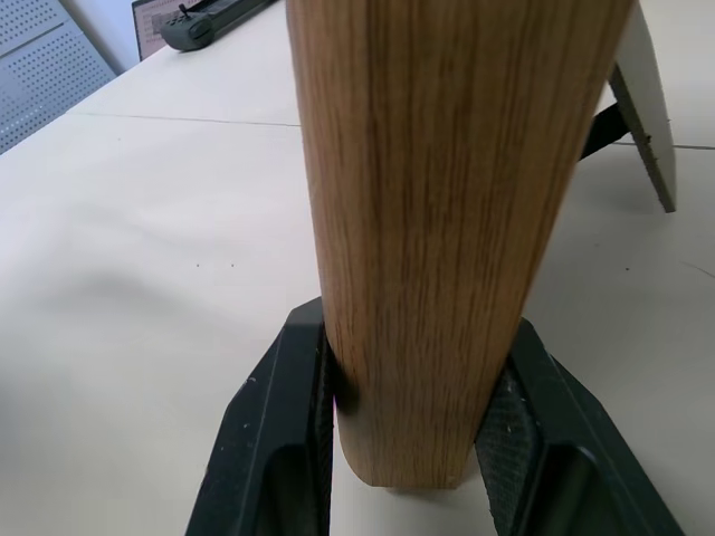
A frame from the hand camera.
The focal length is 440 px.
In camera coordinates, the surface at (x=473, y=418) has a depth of 7.4 cm.
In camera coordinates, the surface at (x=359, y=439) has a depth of 8.3 cm.
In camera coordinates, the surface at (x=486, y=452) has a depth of 7.6 cm.
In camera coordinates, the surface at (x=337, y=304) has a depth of 6.1 cm.
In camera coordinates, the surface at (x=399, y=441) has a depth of 8.1 cm.
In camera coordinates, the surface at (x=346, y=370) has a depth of 6.9 cm.
